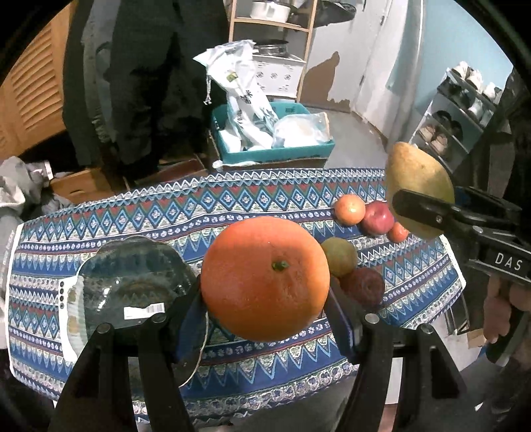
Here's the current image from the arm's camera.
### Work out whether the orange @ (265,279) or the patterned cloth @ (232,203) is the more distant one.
The patterned cloth.

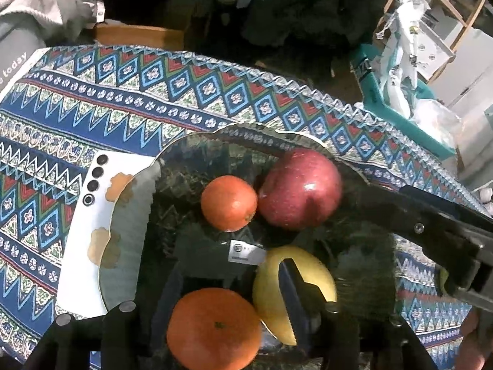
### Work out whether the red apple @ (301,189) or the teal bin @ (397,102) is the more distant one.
The teal bin.

